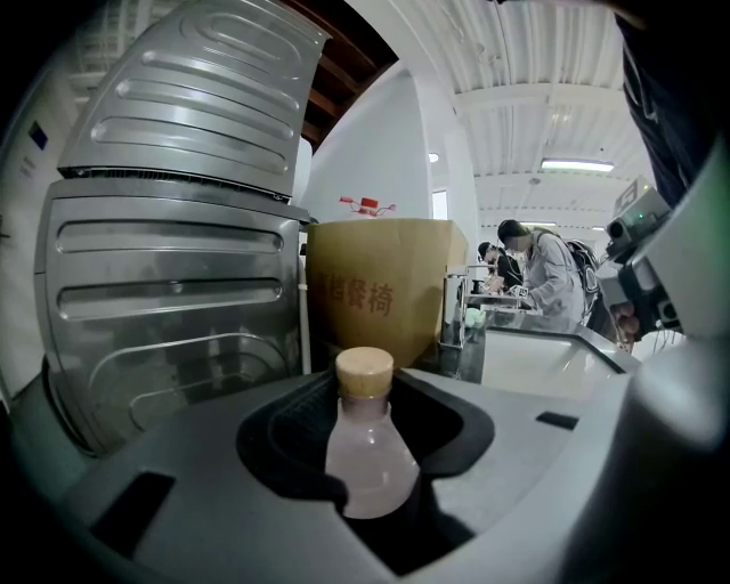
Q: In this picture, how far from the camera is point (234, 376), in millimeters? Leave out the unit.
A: 263
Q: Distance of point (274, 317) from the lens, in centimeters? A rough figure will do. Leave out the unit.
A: 33
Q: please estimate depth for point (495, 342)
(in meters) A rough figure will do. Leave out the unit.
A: 0.38
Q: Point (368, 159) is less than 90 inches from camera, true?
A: yep
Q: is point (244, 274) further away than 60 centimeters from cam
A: nope
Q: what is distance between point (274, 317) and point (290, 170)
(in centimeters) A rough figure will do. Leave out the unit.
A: 33
